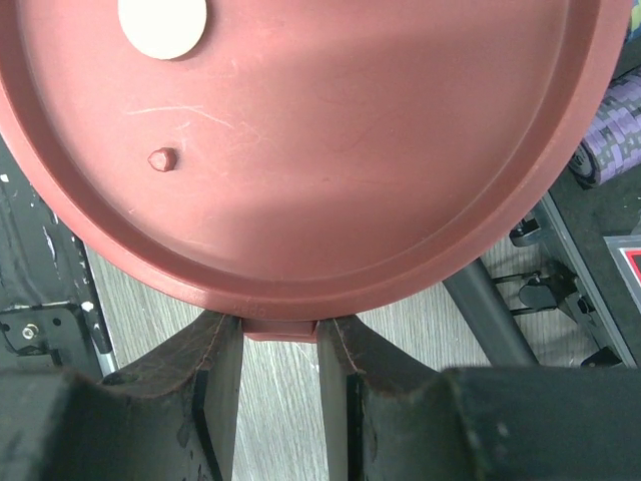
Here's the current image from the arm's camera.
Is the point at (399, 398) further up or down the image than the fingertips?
down
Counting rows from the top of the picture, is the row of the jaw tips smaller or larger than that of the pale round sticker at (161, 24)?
larger
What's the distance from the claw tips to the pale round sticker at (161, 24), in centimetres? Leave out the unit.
8.9
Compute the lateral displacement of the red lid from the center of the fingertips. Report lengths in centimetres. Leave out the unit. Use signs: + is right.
+0.5
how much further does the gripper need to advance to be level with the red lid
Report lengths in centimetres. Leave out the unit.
0.7
